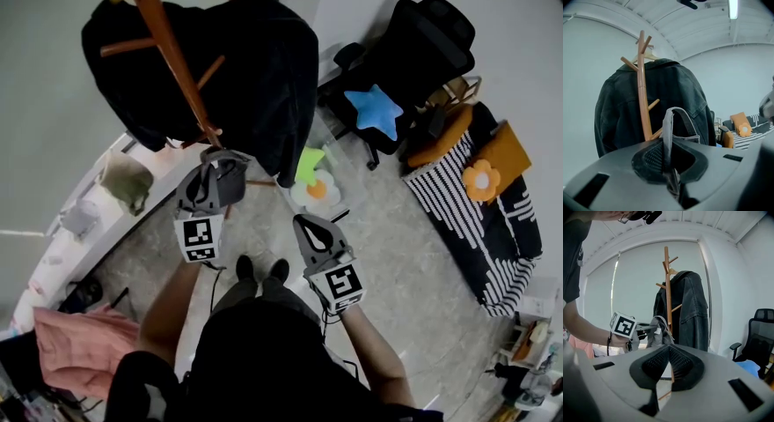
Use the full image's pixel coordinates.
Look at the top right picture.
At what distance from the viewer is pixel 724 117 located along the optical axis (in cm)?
137.5

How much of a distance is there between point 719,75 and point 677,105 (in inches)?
80.62

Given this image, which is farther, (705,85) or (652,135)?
(705,85)

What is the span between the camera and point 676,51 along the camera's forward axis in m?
1.755

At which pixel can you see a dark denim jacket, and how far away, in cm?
(677, 95), 24.0 cm

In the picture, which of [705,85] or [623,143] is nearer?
[623,143]

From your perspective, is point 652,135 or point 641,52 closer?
point 652,135

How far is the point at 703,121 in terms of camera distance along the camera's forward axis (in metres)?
0.188

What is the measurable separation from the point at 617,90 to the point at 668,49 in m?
1.989

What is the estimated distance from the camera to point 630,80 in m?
0.240

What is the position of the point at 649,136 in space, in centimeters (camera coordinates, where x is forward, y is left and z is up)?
(19.9, 6.7, -10.8)

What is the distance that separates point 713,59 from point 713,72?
0.444m

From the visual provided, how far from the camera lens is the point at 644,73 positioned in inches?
9.46

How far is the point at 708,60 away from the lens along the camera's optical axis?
5.020 feet

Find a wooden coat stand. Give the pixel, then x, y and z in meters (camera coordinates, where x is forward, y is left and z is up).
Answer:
(643, 91), at (0.222, 0.096, 0.054)

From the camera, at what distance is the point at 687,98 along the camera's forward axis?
0.674ft

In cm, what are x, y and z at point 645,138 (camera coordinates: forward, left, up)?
(19.8, 8.1, -11.7)

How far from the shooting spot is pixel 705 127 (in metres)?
0.186

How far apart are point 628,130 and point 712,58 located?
2547 millimetres
